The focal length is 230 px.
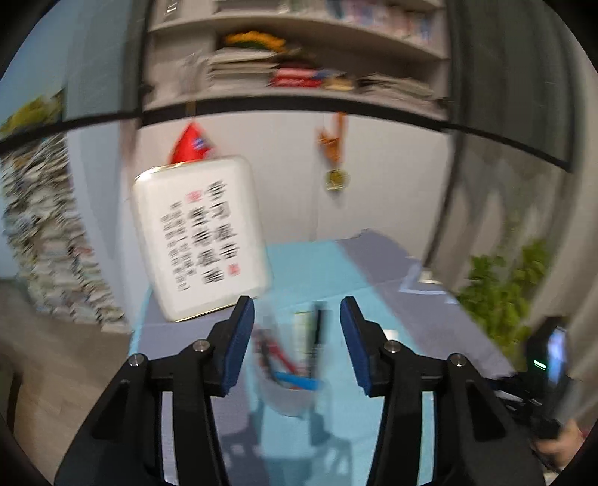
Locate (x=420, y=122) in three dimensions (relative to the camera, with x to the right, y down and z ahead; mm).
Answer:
(419, -423, 639)

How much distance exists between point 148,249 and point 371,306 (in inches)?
14.78

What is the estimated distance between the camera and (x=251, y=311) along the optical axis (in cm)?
11.1

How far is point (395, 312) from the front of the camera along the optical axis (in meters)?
0.359

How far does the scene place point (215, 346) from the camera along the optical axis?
0.249 ft

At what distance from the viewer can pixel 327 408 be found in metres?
0.222

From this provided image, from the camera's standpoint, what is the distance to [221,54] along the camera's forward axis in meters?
0.475

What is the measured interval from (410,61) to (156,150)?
3.391 feet

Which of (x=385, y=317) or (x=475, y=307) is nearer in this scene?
(x=385, y=317)

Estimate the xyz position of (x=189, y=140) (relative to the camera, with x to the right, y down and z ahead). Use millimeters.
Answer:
(-265, -248, 465)

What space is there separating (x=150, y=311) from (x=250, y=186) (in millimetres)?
281

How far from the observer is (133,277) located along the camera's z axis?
2.029 feet

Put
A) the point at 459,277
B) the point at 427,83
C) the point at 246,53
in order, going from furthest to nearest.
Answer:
the point at 459,277
the point at 427,83
the point at 246,53

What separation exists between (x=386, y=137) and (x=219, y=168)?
532 millimetres

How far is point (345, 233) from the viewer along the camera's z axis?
77.5cm

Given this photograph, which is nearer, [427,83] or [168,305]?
[168,305]

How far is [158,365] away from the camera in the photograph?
65 mm
